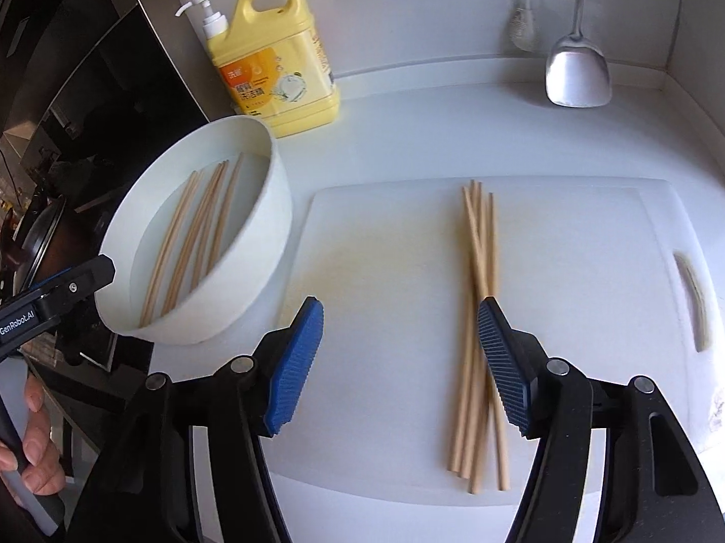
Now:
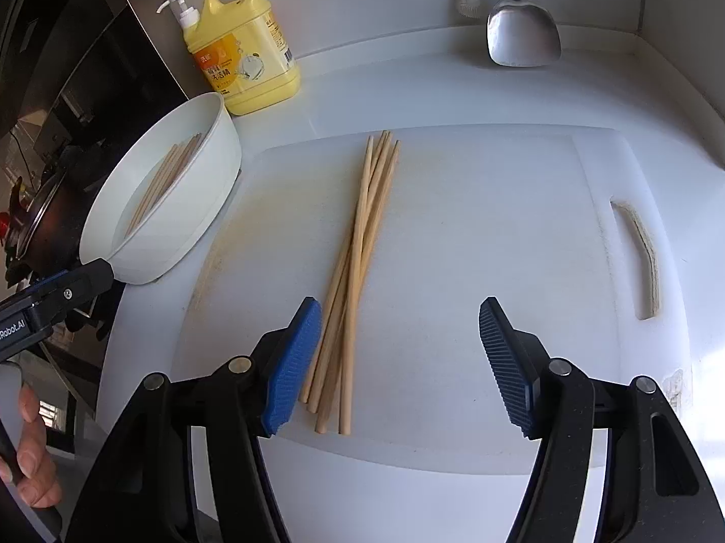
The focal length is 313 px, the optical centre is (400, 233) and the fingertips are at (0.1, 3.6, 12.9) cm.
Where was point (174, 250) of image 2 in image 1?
[233, 311]
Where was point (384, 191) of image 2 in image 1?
[495, 252]
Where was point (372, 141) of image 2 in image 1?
[468, 194]
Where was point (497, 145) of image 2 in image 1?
[580, 201]
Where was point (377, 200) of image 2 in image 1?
[491, 262]
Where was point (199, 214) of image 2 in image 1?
[261, 270]
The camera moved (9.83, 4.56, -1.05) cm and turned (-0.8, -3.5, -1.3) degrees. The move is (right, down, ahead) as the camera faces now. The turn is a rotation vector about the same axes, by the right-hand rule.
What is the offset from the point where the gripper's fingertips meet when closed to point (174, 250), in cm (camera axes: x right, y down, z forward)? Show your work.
In image 1: (233, 311)
Lens distortion: too large to triangulate
Depth ≈ 25.9 cm
Right of the camera ≈ -23.2 cm
Down from the camera ≈ 1.8 cm
From the fingertips = (right, down, depth) - fingertips = (-23.2, 1.8, 25.9) - (0.1, 3.6, 12.9) = (-23.3, -1.8, 13.0) cm
If I closed now, would that point be between the fingertips? no
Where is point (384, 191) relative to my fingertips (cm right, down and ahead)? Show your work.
In image 1: (495, 252)
Lens distortion: small
Corrected for the turn = (495, 252) rotated by (0.8, 3.5, 1.3) degrees = (516, 250)
Disparity in x = 516 - 384 = 132 px
Pixels from centre = 516 - 400 = 116 px
Depth = (focal length × move right - pixels from centre × move ahead) / disparity = (313 × 9.83 - 116 × (-1.05)) / 132 = (3076.79 - (-121.8)) / 132 = 3198.59 / 132 = 24.2 cm
Right of the camera = (x - centre x) × depth / focal length = (384 - 400) × 24.2 / 313 = -1.2 cm
Down from the camera = (y - centre y) × depth / focal length = (191 - 233) × 24.2 / 313 = -3.2 cm
From the fingertips = (right, down, depth) - fingertips = (-1.2, -3.2, 24.2) - (0.1, 3.6, 12.9) = (-1.3, -6.8, 11.3) cm
If I closed now, would that point be between the fingertips? no
